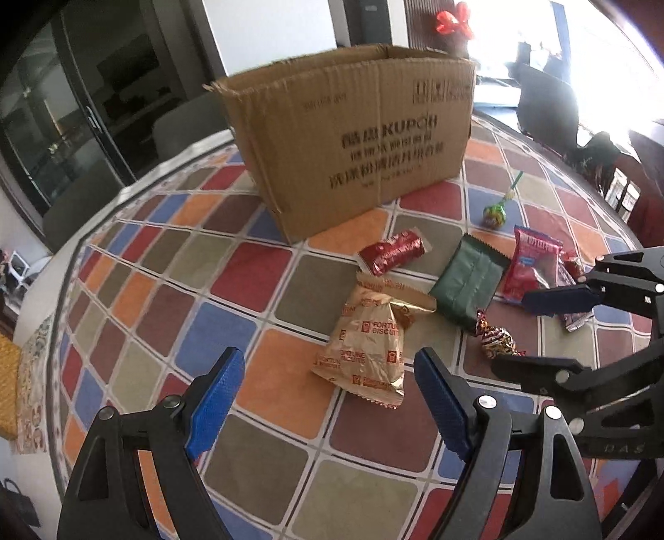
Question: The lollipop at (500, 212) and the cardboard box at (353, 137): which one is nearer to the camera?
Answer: That's the cardboard box.

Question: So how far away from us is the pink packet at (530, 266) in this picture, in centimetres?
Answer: 16.9 centimetres from the camera.

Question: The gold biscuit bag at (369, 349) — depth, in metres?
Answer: About 0.147 metres.

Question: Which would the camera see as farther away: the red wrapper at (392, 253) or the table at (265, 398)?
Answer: The red wrapper is deeper.

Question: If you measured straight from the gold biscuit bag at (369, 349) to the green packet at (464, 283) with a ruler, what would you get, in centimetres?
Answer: I get 9.6 centimetres.

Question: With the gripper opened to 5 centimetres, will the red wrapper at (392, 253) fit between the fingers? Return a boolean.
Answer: true

